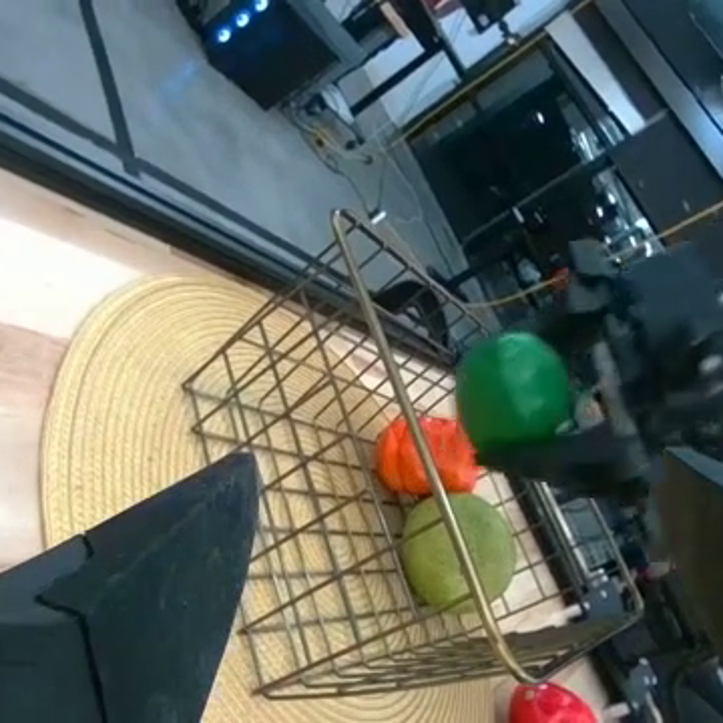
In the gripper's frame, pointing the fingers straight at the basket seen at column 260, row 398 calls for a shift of 0.093 m to the left and 0.094 m down.
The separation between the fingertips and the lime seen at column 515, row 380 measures 0.220 m.
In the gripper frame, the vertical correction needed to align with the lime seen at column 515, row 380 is 0.061 m down.
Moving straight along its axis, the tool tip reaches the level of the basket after 0.261 m.
